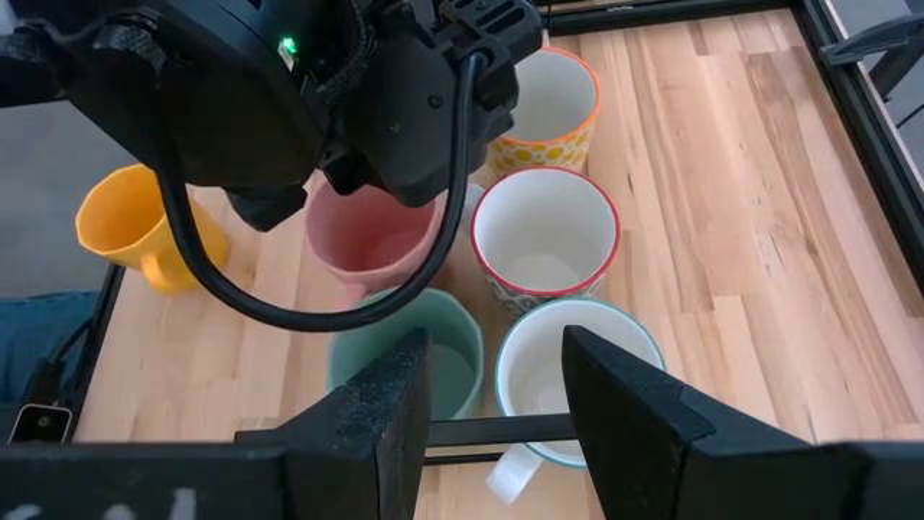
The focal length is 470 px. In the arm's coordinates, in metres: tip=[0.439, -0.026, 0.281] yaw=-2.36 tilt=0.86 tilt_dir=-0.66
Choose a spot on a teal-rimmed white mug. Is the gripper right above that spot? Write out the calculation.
Teal-rimmed white mug: at (537, 361)
Going straight down, the gripper lands at: (517, 419)
Error right in the picture ≈ 0.012 m
Error up in the picture ≈ 0.035 m
Picture right, in the arm's axes = (cos(yaw), sin(yaw)) = (cos(-2.36), sin(-2.36)) = (-0.710, -0.704)
Picture up, in the arm's axes = (-sin(yaw), cos(yaw)) = (0.704, -0.710)
Move = error right × picture right + error up × picture up = 0.012 × (-0.710, -0.704) + 0.035 × (0.704, -0.710) = (0.016, -0.033) m
Target = tip + move = (0.439, -0.026) + (0.016, -0.033) = (0.455, -0.059) m
Length of the move = √(0.016² + (-0.033)²) = 0.037 m
Lined up (within 0.02 m)? 0.037 ≥ 0.02, so no
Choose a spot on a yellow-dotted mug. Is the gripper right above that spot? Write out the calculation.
Yellow-dotted mug: at (542, 116)
Going straight down, the gripper lands at: (517, 419)
Error right in the picture ≈ 0.030 m
Error up in the picture ≈ 0.229 m
Picture right, in the arm's axes = (cos(yaw), sin(yaw)) = (cos(-2.36), sin(-2.36)) = (-0.710, -0.704)
Picture up, in the arm's axes = (-sin(yaw), cos(yaw)) = (0.704, -0.710)
Move = error right × picture right + error up × picture up = 0.030 × (-0.710, -0.704) + 0.229 × (0.704, -0.710) = (0.140, -0.184) m
Target = tip + move = (0.439, -0.026) + (0.140, -0.184) = (0.579, -0.210) m
Length of the move = √(0.140² + (-0.184)²) = 0.231 m
Lined up (within 0.02 m)? 0.231 ≥ 0.02, so no
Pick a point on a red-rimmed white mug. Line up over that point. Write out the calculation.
Red-rimmed white mug: at (545, 239)
Going straight down, the gripper lands at: (517, 419)
Error right in the picture ≈ 0.025 m
Error up in the picture ≈ 0.144 m
Picture right, in the arm's axes = (cos(yaw), sin(yaw)) = (cos(-2.36), sin(-2.36)) = (-0.710, -0.704)
Picture up, in the arm's axes = (-sin(yaw), cos(yaw)) = (0.704, -0.710)
Move = error right × picture right + error up × picture up = 0.025 × (-0.710, -0.704) + 0.144 × (0.704, -0.710) = (0.084, -0.120) m
Target = tip + move = (0.439, -0.026) + (0.084, -0.120) = (0.523, -0.146) m
Length of the move = √(0.084² + (-0.120)²) = 0.146 m
Lined up before moving (within 0.02 m)? 0.146 ≥ 0.02, so no
